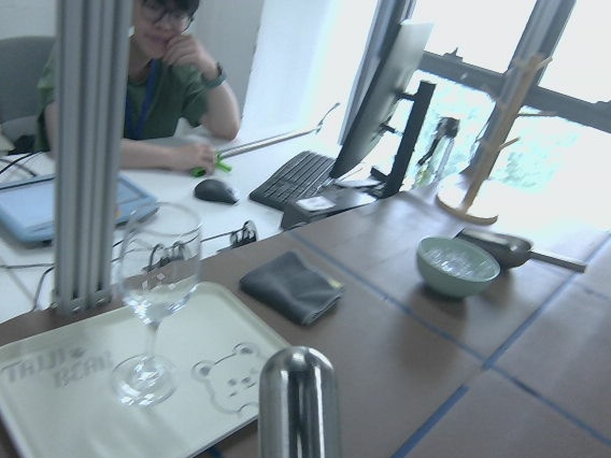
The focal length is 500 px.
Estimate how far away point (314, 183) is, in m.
1.219
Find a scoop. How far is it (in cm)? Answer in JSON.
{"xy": [511, 252], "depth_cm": 77.9}
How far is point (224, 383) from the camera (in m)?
0.501
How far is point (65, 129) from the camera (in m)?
0.472
